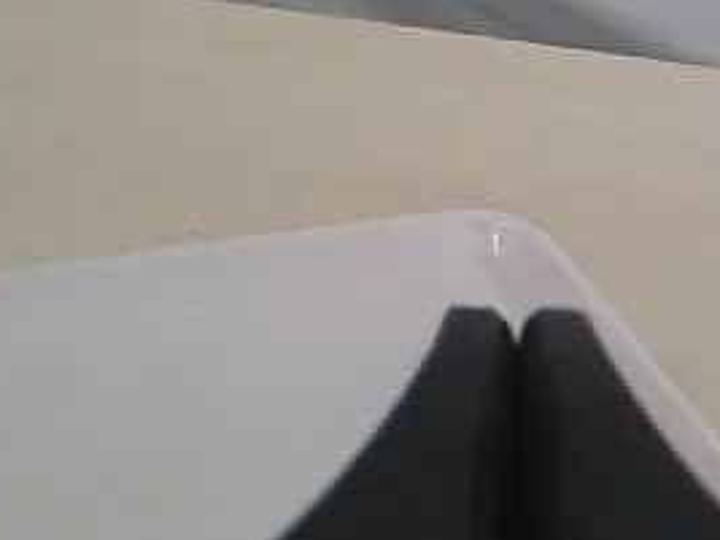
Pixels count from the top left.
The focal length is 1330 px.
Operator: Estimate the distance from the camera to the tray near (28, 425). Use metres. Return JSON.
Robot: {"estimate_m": 0.427}
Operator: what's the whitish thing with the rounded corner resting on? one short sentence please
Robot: it's resting on a pale tan surface.
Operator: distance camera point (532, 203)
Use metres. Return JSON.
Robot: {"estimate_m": 0.557}
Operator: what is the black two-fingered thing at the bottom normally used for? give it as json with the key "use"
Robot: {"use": "gripping and picking up objects"}
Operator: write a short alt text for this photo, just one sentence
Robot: a close-up of a black gripper over the rounded corner of a whitish tray-like object.
